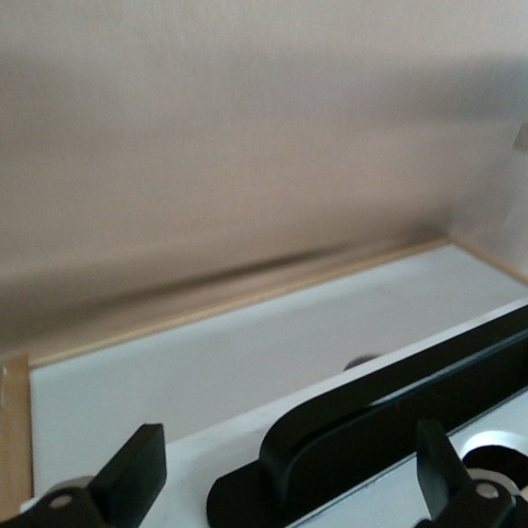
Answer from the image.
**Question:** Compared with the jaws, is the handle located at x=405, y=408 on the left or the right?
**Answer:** Right, that's it.

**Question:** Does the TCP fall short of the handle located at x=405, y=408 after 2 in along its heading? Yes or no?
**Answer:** No

